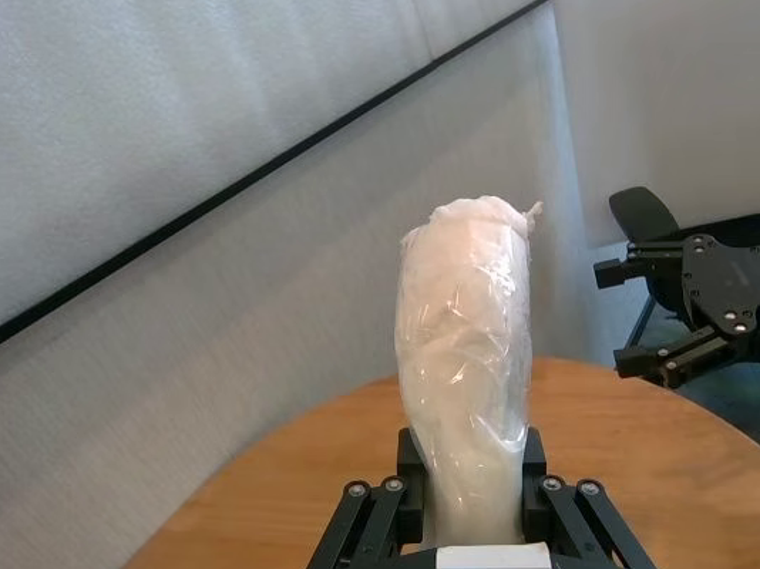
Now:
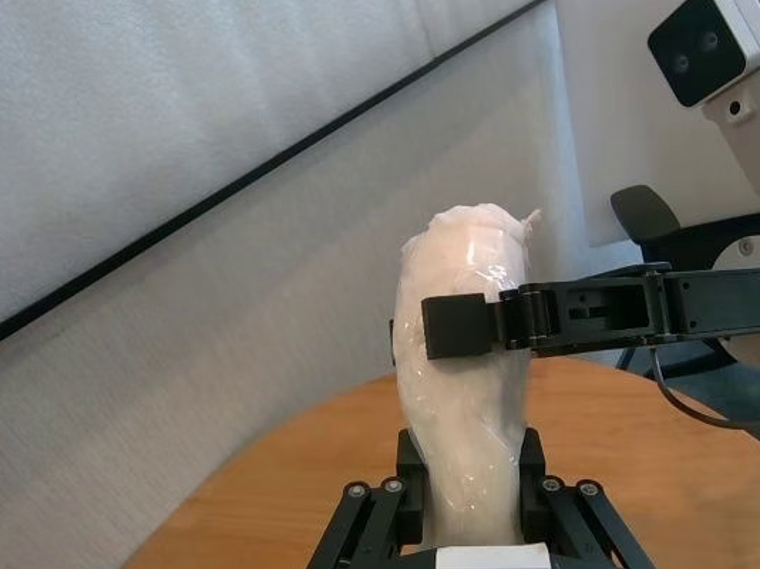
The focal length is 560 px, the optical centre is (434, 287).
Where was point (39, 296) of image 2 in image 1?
[37, 300]
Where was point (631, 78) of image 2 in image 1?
[629, 80]
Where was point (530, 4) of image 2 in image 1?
[527, 7]
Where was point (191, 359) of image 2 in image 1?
[190, 362]
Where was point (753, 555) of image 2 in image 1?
[752, 557]
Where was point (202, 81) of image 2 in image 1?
[201, 84]
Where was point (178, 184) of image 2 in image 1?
[177, 187]
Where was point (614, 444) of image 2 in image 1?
[612, 446]
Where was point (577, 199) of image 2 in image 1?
[575, 201]
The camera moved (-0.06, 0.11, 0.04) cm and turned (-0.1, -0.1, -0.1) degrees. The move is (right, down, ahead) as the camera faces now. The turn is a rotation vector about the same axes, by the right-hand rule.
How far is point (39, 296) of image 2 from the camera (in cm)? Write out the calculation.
Same point in image 1: (37, 300)
Lens distortion: small
With the camera's turn undone = (37, 300) rotated by (0.1, 0.1, 0.1) degrees = (38, 298)
Shift in y = 298 - 296 = 2 px, too small to triangulate
Depth ≈ 43.5 cm
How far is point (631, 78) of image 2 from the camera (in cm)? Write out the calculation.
Same point in image 1: (629, 80)
Lens distortion: small
With the camera's turn undone = (629, 80) rotated by (0.1, 0.1, 0.1) degrees = (631, 79)
Shift in y = 79 - 78 = 1 px, too small to triangulate
Depth ≈ 108.5 cm
